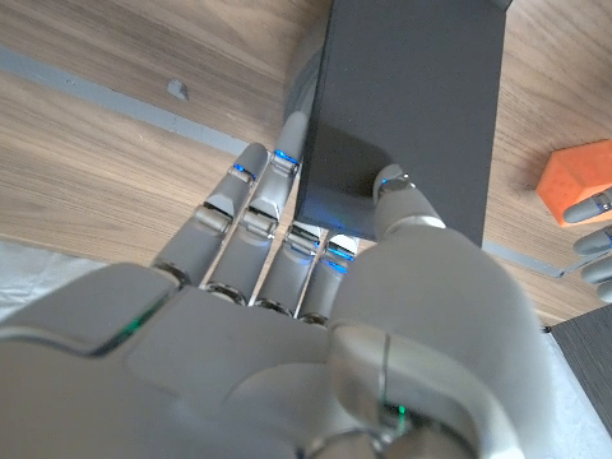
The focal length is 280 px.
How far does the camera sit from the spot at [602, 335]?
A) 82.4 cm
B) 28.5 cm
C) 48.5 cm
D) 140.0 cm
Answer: D
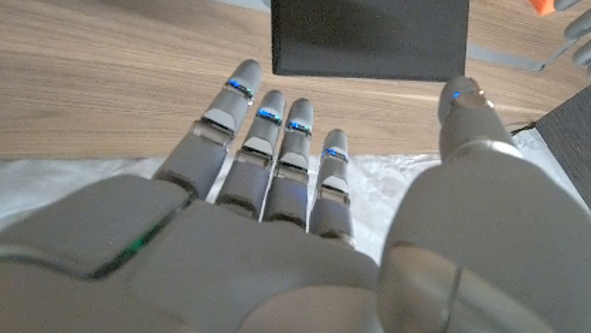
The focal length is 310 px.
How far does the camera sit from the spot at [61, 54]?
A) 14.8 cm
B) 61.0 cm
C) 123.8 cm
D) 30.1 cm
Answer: D
